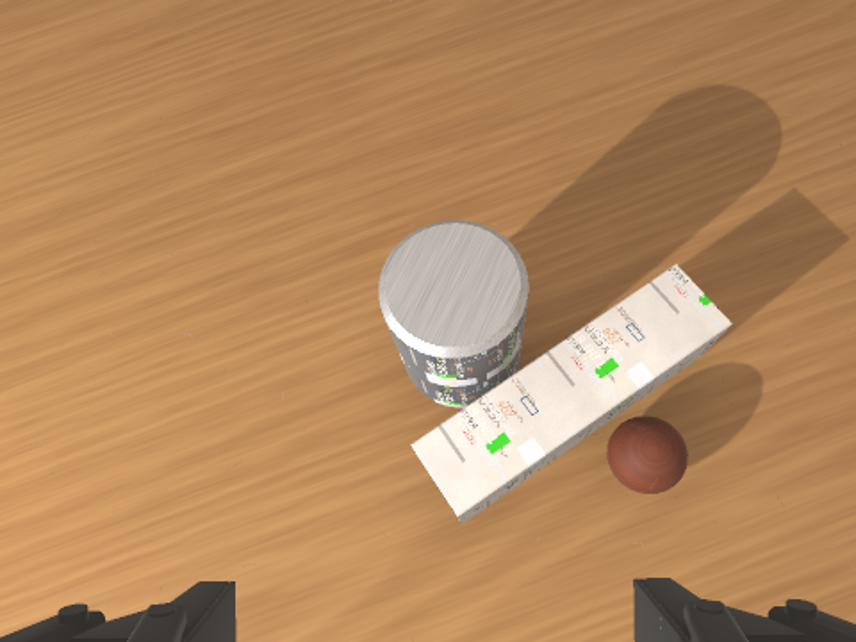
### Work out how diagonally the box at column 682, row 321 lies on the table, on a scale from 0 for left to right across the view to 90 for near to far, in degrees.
34

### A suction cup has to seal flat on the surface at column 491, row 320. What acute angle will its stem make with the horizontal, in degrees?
89

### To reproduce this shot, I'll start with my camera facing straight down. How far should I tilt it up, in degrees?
21

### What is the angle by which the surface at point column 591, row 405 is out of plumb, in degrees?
89

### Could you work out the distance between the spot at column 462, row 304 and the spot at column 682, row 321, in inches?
5

